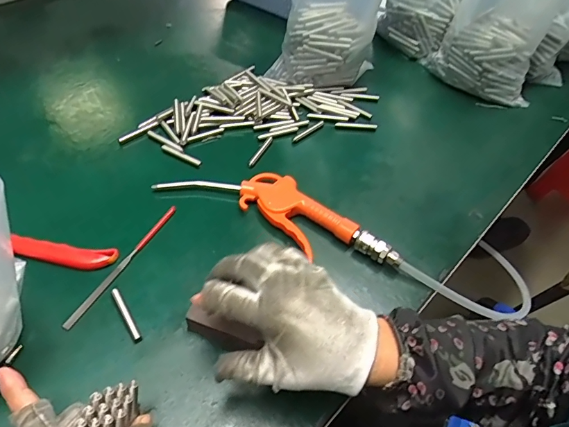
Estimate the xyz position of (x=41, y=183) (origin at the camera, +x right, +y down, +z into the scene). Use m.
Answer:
(-0.288, -0.036, 0.491)

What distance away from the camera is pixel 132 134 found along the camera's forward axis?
538 mm

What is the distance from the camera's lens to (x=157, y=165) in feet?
1.700

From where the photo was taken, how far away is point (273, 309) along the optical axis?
283 mm

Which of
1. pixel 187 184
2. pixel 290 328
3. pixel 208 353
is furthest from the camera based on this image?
pixel 187 184

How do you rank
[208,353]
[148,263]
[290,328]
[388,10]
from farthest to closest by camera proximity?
[388,10]
[148,263]
[208,353]
[290,328]

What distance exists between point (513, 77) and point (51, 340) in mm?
689

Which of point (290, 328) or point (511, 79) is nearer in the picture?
point (290, 328)

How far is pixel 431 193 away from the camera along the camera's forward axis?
517mm

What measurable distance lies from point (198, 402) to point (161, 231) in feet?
0.592

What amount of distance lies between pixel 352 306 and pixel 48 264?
29.9 cm

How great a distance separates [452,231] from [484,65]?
0.303 metres

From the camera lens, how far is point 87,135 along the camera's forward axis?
1.767 feet

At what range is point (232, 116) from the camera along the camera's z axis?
1.870ft

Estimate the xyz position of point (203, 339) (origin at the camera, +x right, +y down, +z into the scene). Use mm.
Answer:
(-73, 114, 374)

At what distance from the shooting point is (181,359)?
0.361m

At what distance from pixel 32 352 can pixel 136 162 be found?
9.83 inches

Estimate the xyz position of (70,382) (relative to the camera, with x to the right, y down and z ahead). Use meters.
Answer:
(-0.178, 0.140, 0.343)

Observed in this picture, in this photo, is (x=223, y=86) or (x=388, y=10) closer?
(x=223, y=86)

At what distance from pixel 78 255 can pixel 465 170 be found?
22.67 inches

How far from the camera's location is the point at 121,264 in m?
0.412

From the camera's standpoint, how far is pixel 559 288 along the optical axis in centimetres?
85.2
